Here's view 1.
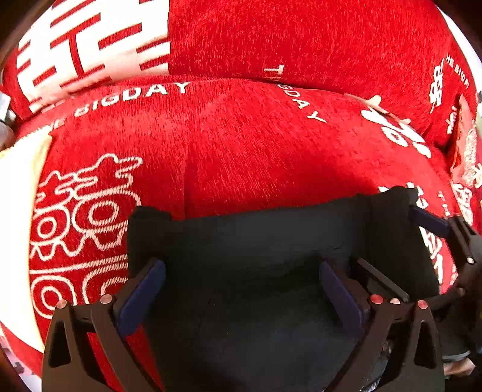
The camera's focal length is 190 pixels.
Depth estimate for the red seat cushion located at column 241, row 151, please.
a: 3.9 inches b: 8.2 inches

b: 8.2 inches

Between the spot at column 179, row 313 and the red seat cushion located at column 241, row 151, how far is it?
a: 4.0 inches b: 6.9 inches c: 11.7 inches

b: 6.9 inches

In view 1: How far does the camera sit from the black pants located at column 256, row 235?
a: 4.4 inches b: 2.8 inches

a: 4.4 inches

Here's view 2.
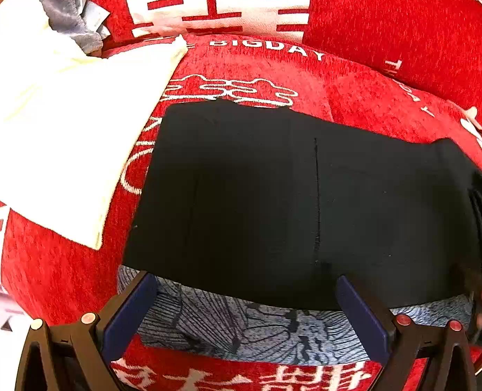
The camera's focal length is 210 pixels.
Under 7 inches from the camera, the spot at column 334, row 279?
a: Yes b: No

a: Yes

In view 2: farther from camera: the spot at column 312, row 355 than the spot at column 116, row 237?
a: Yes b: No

b: No

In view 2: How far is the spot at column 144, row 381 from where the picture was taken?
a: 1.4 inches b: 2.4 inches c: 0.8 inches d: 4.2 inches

d: 4.2 inches

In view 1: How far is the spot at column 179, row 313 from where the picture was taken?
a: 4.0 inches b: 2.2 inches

a: 4.0 inches

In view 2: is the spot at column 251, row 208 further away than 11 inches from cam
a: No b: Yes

a: No

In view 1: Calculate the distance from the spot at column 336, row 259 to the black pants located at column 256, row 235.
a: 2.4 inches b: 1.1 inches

a: 2.4 inches

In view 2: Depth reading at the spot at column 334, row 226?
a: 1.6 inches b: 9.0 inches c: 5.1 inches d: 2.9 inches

c: 5.1 inches

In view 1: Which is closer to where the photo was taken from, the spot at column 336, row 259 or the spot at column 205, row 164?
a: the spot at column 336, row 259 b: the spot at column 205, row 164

a: the spot at column 336, row 259

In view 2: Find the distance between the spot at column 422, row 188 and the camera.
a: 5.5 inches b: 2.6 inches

a: 5.5 inches

